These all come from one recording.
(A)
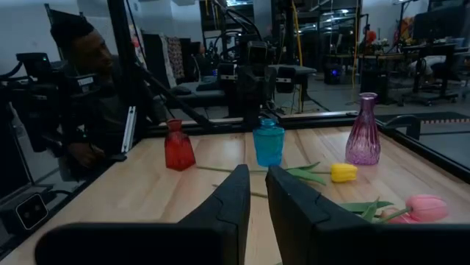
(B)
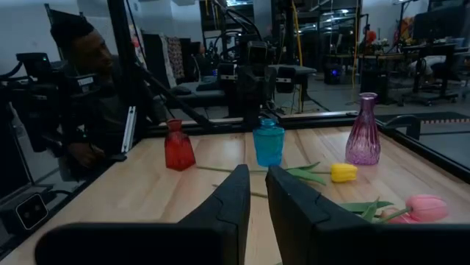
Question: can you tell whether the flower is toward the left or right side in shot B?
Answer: right

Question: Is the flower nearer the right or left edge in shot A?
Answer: right

